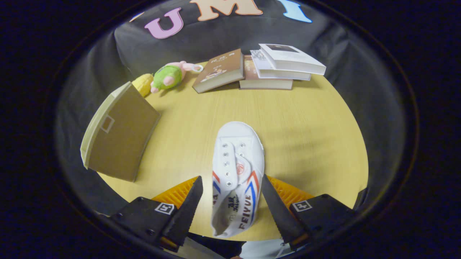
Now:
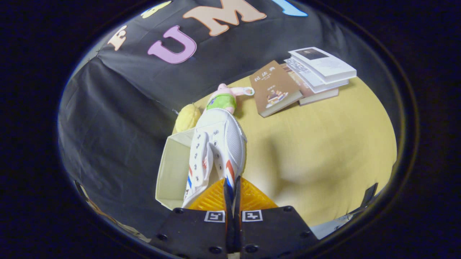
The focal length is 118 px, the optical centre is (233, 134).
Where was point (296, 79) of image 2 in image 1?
[250, 65]
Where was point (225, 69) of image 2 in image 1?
[198, 50]
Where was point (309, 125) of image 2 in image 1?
[238, 107]
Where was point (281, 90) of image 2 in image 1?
[222, 68]
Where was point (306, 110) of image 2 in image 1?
[243, 94]
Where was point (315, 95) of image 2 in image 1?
[260, 80]
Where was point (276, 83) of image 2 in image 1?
[223, 64]
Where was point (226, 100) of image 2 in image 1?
[171, 71]
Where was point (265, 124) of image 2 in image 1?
[195, 99]
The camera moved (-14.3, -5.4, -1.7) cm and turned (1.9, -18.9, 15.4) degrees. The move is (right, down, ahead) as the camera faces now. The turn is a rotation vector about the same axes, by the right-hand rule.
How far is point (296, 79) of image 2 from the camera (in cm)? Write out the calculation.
In image 1: (250, 65)
Lens distortion: too large to triangulate
Estimated depth: about 35.9 cm
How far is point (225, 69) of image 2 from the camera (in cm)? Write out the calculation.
In image 1: (198, 50)
Lens distortion: too large to triangulate
Estimated depth: about 66.6 cm
